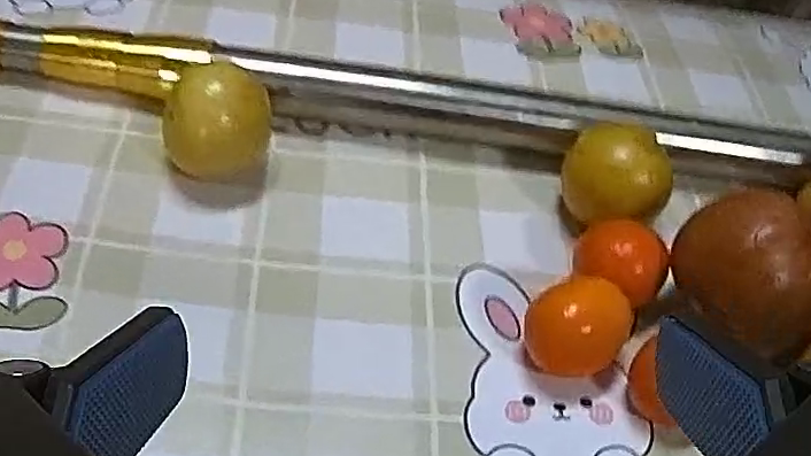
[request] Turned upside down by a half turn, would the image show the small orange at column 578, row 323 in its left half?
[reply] Yes.
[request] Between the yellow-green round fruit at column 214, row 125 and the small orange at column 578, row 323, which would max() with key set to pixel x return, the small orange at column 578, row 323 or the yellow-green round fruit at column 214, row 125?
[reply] The small orange.
